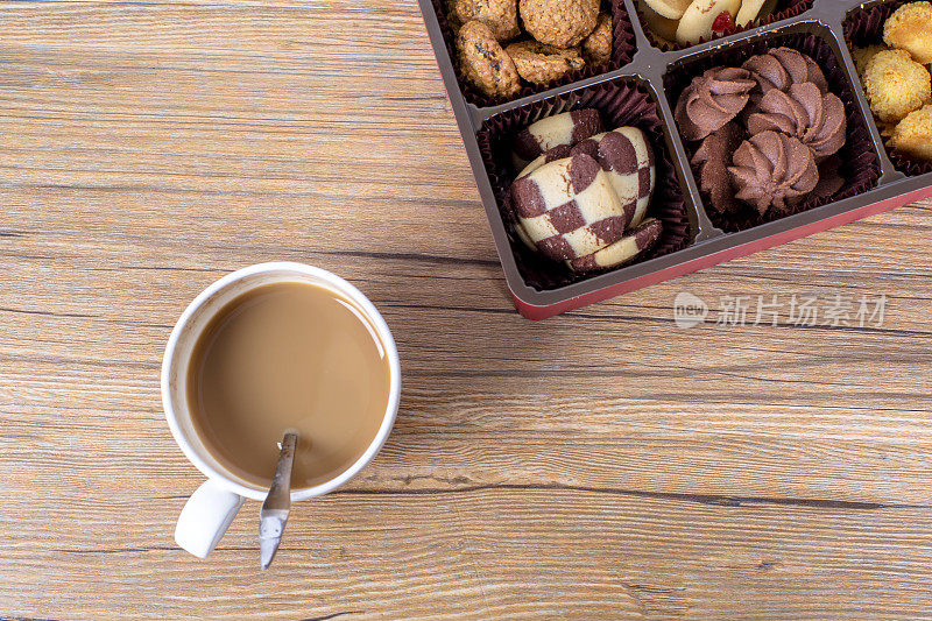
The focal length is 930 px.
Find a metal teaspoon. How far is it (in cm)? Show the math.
Pixel: (276, 502)
Opposite edges: (263, 569), (291, 432)
Size in the image = √((291 - 263)² + (569 - 432)²) = 140 px
Physical size ≈ 4.6 cm
Distance from the camera = focal length × physical size / size in the image = 930 × 4.6 / 140 = 30.6 cm
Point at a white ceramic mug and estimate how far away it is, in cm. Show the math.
Pixel: (178, 416)
Opposite edges: (185, 549), (309, 267)
Size in the image = √((309 - 185)² + (549 - 267)²) = 308 px
Physical size ≈ 10.8 cm
Distance from the camera = focal length × physical size / size in the image = 930 × 10.8 / 308 = 32.6 cm
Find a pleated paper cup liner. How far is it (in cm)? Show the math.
Pixel: (839, 83)
Opposite edges: (711, 50), (862, 192)
Size in the image = √((862 - 711)² + (192 - 50)²) = 207 px
Physical size ≈ 8.6 cm
Distance from the camera = focal length × physical size / size in the image = 930 × 8.6 / 207 = 38.6 cm
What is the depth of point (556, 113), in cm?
39.0
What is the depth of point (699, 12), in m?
0.379
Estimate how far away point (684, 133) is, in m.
0.377
